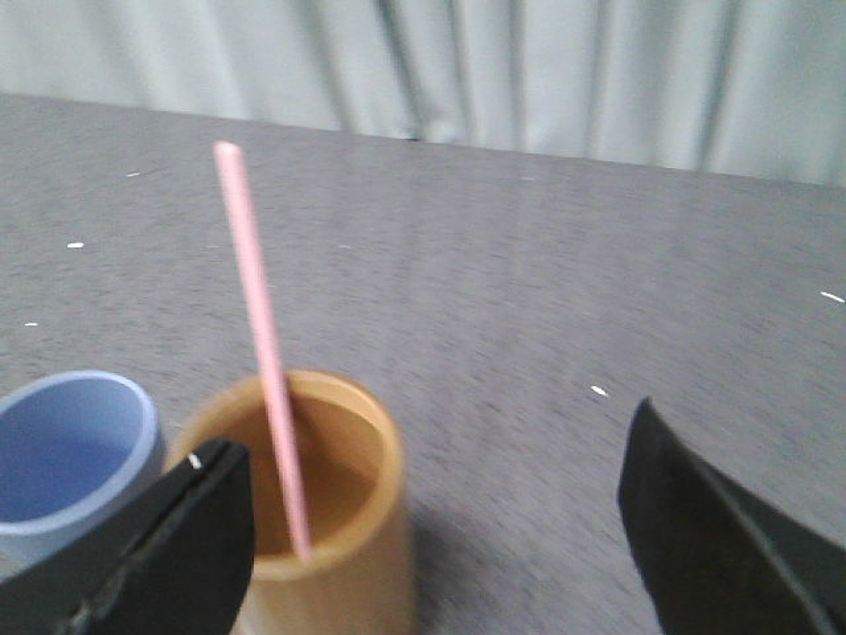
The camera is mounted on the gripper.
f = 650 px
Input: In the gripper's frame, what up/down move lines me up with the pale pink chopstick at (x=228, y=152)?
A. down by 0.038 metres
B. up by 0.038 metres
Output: B. up by 0.038 metres
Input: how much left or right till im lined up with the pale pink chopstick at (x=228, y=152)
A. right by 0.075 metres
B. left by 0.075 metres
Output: B. left by 0.075 metres
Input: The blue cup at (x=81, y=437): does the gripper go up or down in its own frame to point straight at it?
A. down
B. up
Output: A. down
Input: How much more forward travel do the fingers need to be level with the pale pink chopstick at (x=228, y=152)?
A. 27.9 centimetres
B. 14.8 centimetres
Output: B. 14.8 centimetres
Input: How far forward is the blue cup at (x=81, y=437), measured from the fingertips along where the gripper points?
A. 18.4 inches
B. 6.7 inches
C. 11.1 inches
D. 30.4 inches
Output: B. 6.7 inches
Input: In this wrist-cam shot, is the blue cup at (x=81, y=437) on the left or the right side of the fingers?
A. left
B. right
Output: A. left
